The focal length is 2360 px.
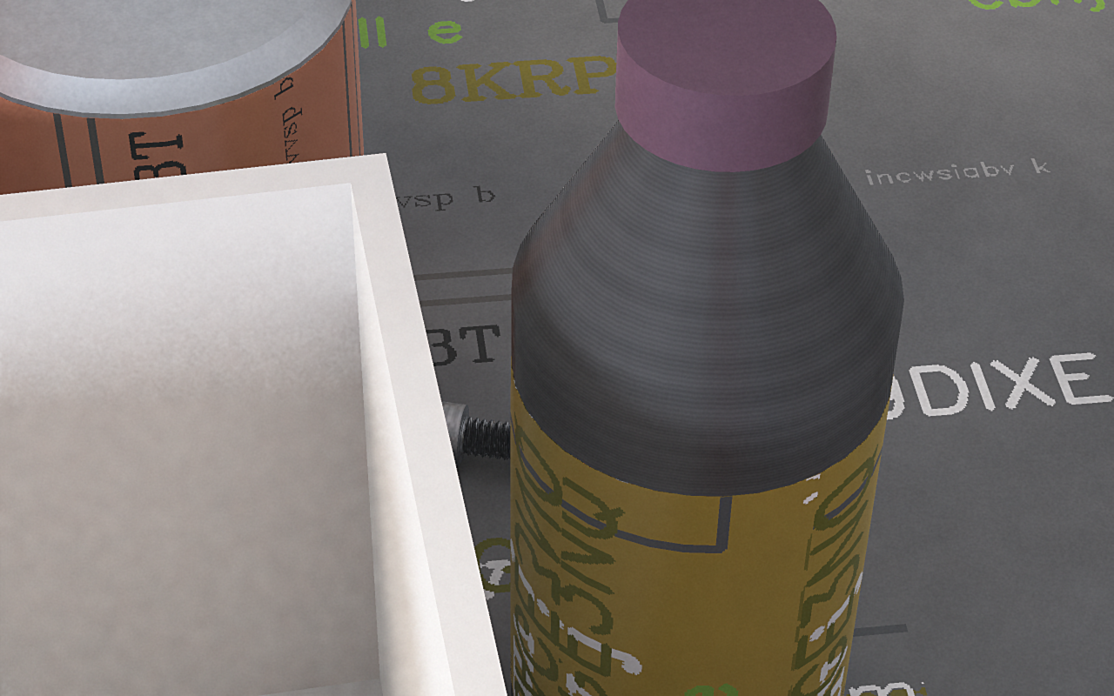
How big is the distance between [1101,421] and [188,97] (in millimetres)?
207

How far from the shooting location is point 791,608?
0.37 meters

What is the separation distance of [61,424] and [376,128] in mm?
195

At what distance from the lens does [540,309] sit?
0.34 meters

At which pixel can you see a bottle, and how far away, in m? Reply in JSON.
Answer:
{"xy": [700, 375], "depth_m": 0.332}

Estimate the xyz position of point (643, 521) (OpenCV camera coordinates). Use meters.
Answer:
(0.013, 0.026, 0.350)

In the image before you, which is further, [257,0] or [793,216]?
[257,0]

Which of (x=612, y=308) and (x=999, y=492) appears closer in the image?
(x=612, y=308)

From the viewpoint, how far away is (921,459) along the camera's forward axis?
0.48 metres

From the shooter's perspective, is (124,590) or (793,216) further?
(124,590)

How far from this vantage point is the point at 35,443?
375 mm

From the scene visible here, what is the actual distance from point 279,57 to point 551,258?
0.08 m

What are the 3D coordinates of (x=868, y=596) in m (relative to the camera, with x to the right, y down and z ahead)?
(0.060, 0.048, 0.451)

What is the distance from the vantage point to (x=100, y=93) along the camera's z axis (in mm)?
385

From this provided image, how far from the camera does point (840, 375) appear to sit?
1.108ft

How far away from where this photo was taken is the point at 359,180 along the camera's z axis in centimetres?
35.1

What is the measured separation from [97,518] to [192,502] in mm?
16

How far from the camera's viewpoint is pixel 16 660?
0.41 m
